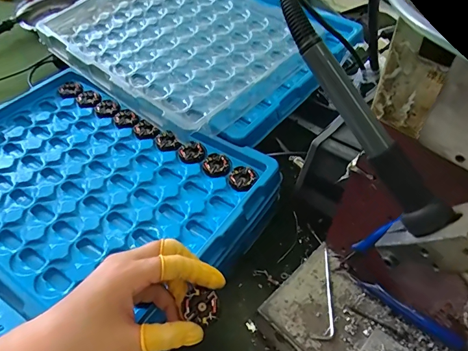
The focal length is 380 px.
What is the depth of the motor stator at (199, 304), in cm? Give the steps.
Edge pixels: (203, 287), (203, 329)
Physical size ≈ 3.3 cm
Size in pixels = 329 − 287 = 42 px
Depth = focal length × physical size / size in pixels = 380 × 3.3 / 42 = 29.9 cm
